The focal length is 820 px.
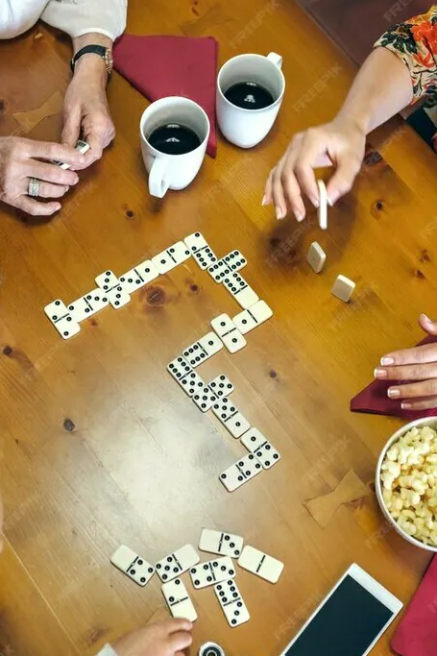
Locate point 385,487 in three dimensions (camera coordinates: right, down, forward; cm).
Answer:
(25, 24, 123)

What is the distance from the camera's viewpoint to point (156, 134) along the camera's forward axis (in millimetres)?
1425

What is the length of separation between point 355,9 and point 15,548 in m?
2.27

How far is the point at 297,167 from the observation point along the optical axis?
1.38m

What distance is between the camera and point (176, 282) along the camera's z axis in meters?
1.37

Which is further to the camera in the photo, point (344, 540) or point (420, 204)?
point (420, 204)

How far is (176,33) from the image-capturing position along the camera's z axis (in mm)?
1550

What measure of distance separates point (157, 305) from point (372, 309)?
36 cm

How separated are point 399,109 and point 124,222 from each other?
1.79 ft

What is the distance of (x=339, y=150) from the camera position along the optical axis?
1412mm

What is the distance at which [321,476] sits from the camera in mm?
1253

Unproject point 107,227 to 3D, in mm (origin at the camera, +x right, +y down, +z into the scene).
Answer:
(-191, -172, 1406)

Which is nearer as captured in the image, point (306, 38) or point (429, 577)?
point (429, 577)

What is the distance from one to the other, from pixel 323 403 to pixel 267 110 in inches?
19.4

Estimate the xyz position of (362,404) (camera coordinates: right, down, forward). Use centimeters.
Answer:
(23, 12, 130)

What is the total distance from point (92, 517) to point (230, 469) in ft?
0.71

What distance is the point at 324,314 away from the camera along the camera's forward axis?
4.48 feet

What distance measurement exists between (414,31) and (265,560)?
999 mm

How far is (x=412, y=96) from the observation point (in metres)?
1.55

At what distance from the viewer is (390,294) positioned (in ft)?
4.55
